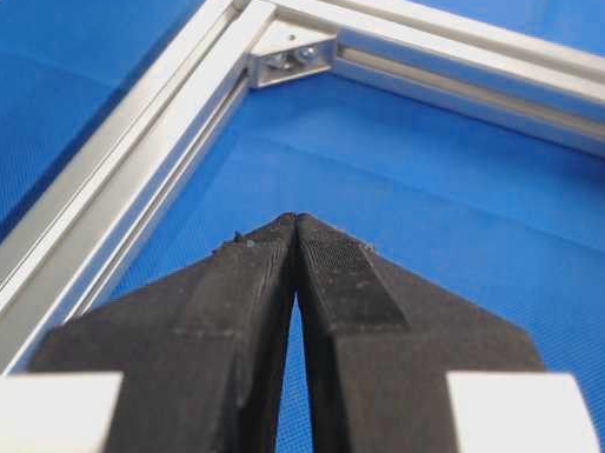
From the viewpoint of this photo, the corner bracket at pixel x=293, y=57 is 318 mm away.
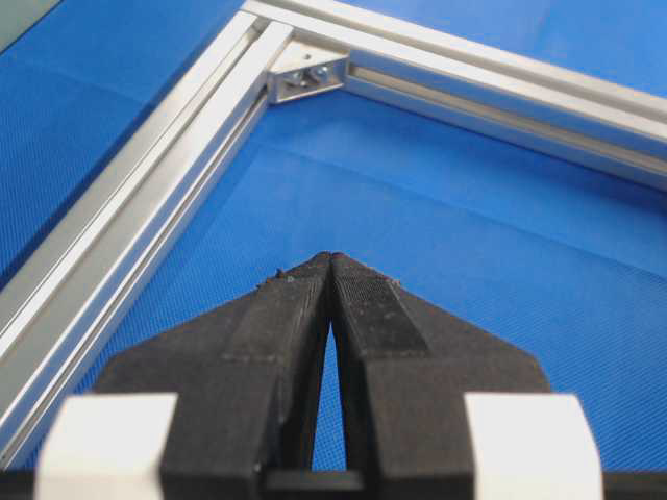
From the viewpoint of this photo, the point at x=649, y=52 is 363 mm away.
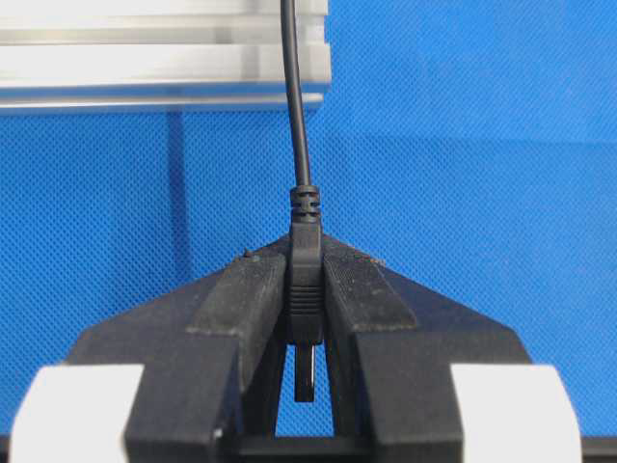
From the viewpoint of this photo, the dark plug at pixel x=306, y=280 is 126 mm away.
